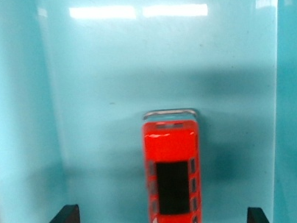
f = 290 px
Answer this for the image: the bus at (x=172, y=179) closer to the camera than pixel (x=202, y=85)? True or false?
true
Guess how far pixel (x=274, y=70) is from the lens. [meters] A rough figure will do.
around 0.27 meters
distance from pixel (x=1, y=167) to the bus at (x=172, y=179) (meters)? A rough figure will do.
around 0.13 meters
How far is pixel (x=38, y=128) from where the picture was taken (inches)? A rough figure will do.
around 11 inches
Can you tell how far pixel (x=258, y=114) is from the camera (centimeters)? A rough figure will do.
around 28 centimeters
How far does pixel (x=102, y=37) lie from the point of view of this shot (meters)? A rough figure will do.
around 0.28 meters
